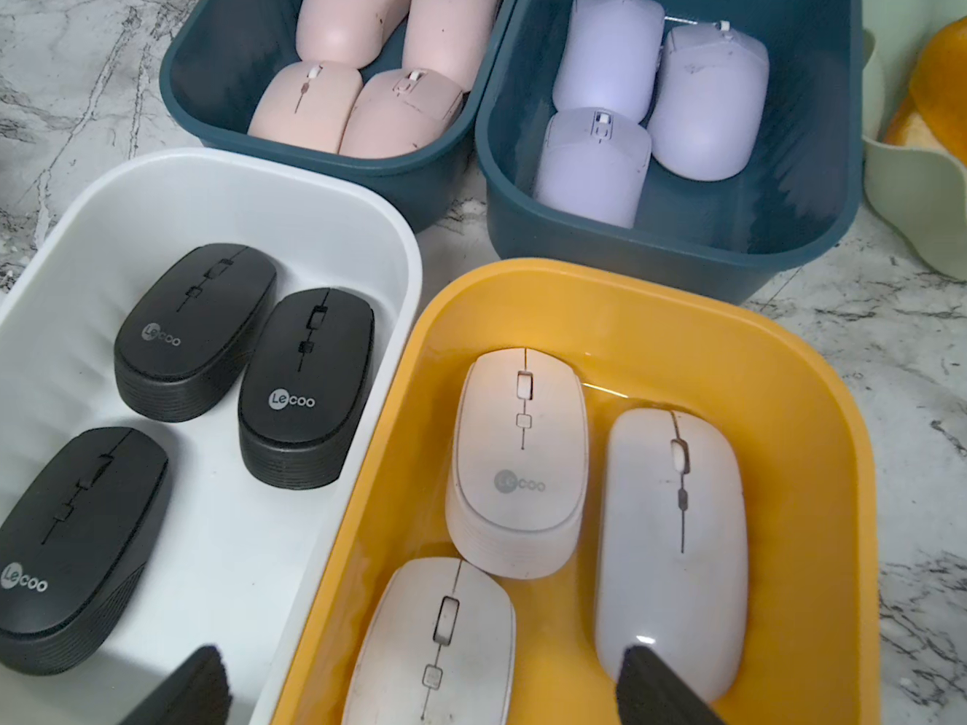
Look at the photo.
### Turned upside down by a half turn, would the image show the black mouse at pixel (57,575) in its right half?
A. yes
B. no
A.

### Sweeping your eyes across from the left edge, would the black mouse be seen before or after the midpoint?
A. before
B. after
A.

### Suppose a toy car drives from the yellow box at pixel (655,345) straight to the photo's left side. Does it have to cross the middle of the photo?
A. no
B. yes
B.

